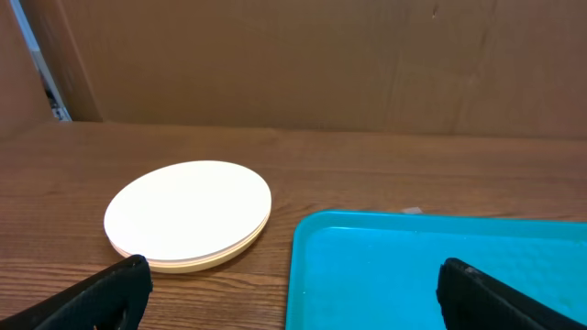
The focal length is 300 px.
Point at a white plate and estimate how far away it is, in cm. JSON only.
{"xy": [193, 207], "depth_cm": 37.8}
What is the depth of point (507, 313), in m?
0.07
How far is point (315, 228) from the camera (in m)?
0.35
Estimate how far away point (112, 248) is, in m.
0.33
